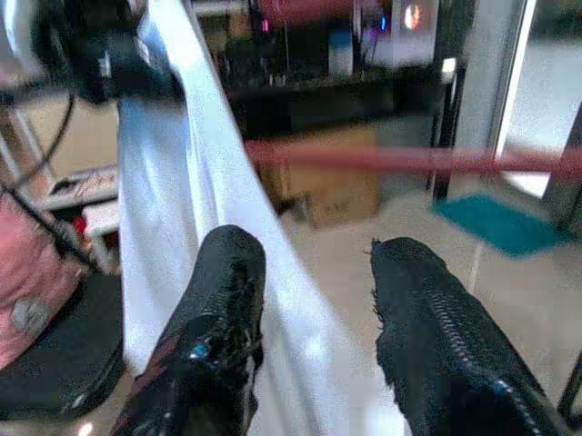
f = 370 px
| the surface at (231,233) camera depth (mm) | 91 |
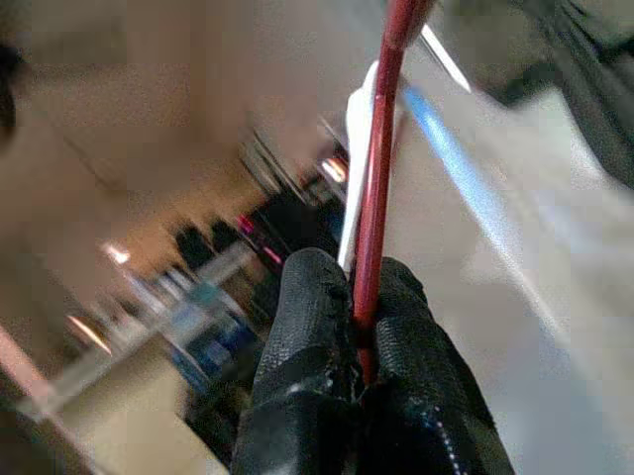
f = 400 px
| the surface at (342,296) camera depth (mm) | 70 |
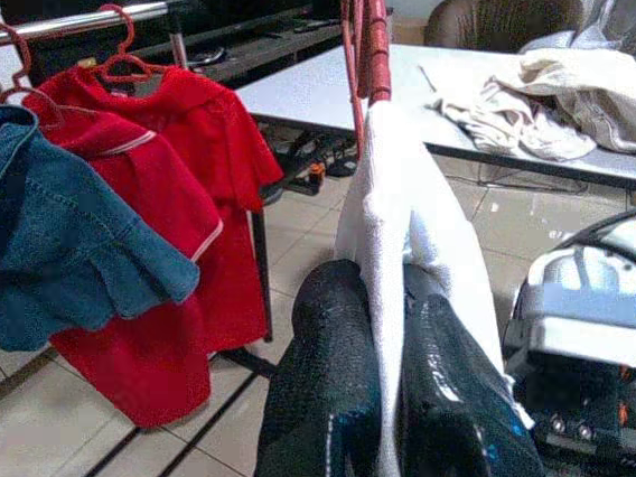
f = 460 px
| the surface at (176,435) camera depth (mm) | 1115 |
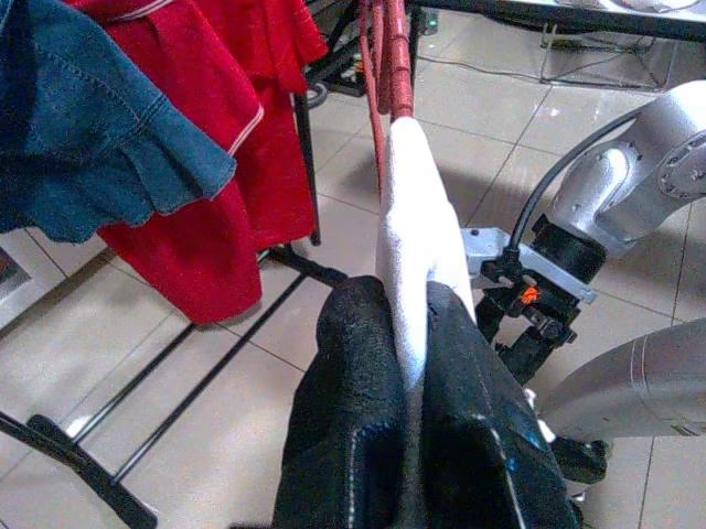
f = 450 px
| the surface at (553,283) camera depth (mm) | 319 |
